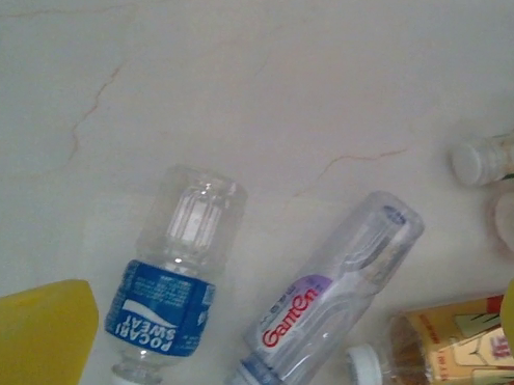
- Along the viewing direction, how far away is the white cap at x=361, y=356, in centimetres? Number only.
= 27.9
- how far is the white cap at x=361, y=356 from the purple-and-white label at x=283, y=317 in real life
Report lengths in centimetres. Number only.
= 6.2
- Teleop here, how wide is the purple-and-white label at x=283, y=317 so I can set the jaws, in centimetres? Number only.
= 2.0
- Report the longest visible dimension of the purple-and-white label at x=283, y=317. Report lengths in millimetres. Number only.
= 59
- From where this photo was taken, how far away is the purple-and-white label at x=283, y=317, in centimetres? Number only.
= 27.1
